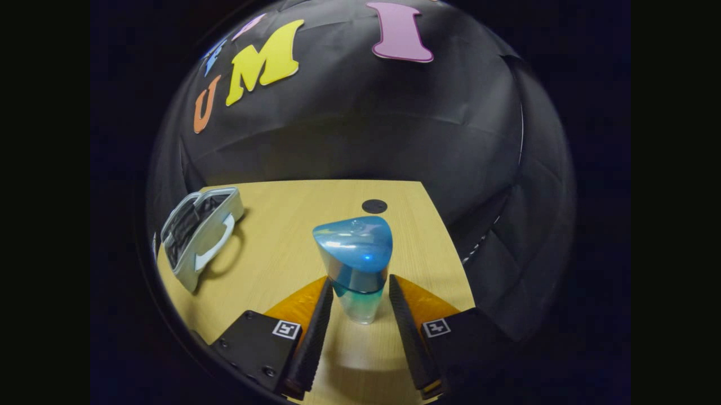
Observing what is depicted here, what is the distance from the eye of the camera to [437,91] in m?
0.406

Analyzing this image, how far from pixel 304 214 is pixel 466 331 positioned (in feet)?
1.351

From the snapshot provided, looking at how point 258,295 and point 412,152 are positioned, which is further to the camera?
point 412,152

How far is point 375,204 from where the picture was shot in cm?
44.7

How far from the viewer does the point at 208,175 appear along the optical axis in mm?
559

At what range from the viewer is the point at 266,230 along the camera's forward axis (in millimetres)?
375

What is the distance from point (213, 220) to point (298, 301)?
0.333 meters

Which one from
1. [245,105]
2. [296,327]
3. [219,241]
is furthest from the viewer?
[245,105]

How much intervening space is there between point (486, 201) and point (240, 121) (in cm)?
104.1

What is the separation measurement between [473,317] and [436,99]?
62.5 centimetres

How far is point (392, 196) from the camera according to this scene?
0.483 meters

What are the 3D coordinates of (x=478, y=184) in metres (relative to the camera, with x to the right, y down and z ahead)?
(0.463, -0.153, 0.602)

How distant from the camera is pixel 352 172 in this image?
24.12 inches

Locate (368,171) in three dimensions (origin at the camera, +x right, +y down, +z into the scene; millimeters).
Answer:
(32, -183, 607)

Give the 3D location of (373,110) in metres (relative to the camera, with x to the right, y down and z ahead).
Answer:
(0.044, -0.372, 0.468)

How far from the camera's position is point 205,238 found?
0.901 ft

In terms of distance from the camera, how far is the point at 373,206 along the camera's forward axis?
1.438 feet

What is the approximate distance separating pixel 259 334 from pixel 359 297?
7.7 centimetres

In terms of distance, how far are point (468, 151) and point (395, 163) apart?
0.273m

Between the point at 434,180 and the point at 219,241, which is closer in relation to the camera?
the point at 219,241

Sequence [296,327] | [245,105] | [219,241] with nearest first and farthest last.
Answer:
1. [296,327]
2. [219,241]
3. [245,105]

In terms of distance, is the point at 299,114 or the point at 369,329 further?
the point at 299,114

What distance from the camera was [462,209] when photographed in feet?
2.272
